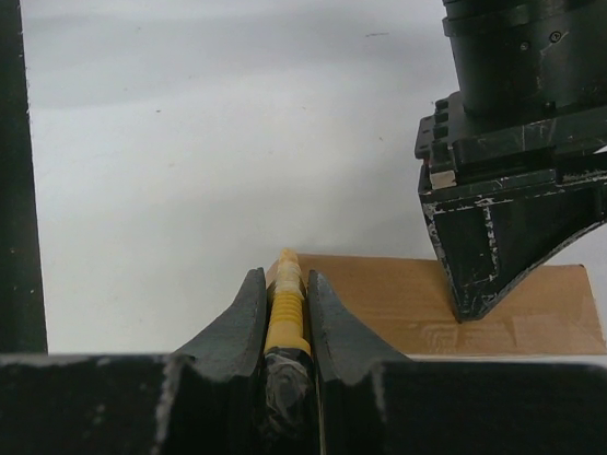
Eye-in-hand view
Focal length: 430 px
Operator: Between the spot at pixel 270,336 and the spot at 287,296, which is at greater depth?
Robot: It would be the spot at 287,296.
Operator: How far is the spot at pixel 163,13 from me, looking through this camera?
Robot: Around 15.3 in.
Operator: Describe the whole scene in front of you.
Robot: Your dark gripper fingers reach in from the bottom of the view, with a slim yellow-and-black object between them. Beyond them is a flat brown piece that looks like cardboard, lying on a pale, slightly marked surface. Black mechanical equipment, which looks like part of another robot arm or gripper, comes in from the right.
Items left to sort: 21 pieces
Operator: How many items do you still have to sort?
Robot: 21 pieces
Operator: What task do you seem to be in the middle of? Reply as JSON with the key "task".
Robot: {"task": "handling a slim yellow-and-black object with the gripper over a light surface"}
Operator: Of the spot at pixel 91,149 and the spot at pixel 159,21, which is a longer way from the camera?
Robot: The spot at pixel 159,21, I'd say.
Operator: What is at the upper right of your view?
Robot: It is a black mechanical device that looks like part of another robot arm or gripper.
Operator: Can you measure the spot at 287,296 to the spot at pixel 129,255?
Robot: Approximately 8.4 in.
